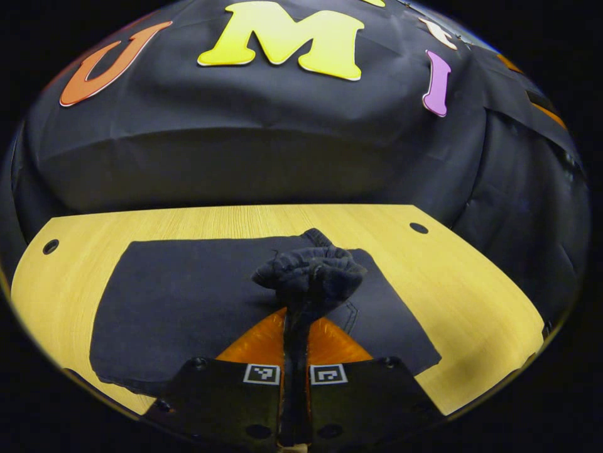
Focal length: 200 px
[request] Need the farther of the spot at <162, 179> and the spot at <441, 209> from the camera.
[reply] The spot at <441, 209>.
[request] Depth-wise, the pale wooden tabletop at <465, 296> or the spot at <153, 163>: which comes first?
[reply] The pale wooden tabletop at <465, 296>.
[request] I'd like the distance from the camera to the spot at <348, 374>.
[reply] Approx. 2.4 inches.
